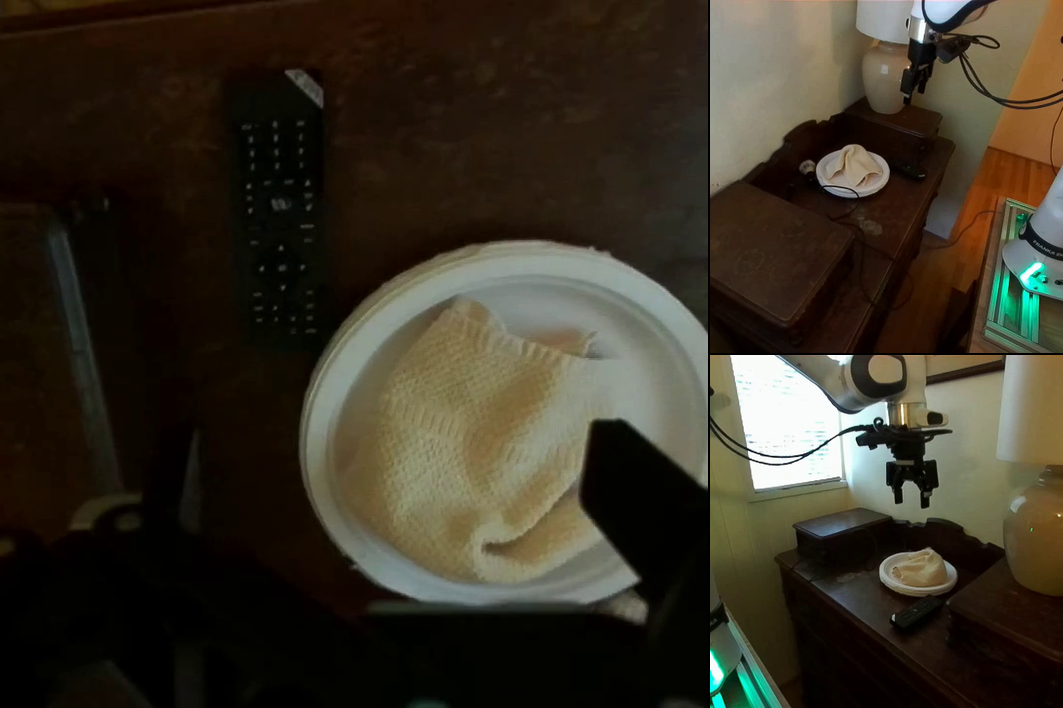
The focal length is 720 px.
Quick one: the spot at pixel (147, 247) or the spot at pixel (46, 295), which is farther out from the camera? the spot at pixel (147, 247)
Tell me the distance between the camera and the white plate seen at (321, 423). approx. 0.458 meters
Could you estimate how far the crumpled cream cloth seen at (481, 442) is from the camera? approx. 0.447 meters
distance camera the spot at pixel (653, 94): approx. 0.436 meters
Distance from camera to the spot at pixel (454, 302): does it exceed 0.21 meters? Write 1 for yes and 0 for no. 1
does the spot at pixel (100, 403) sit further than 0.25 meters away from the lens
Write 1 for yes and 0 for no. 1
